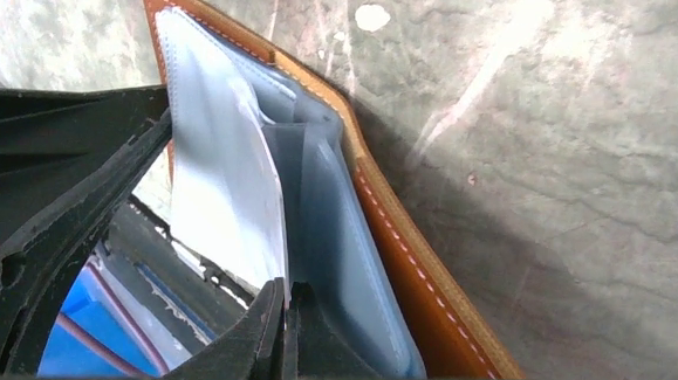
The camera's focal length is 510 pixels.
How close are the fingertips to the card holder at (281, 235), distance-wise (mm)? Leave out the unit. 26
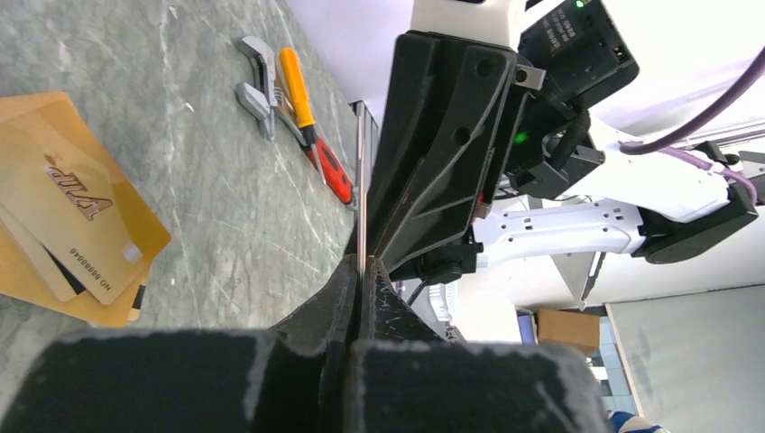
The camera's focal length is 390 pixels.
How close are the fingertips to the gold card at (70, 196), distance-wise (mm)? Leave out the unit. 140
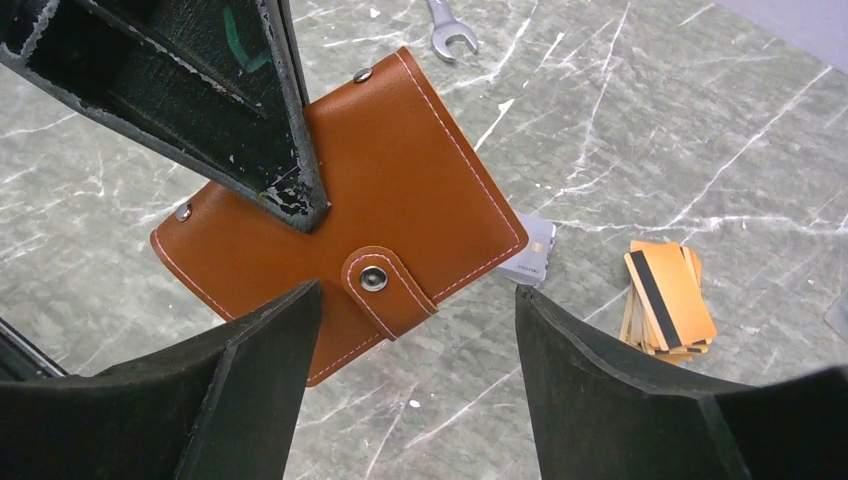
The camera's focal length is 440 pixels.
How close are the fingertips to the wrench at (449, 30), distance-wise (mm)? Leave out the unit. 394
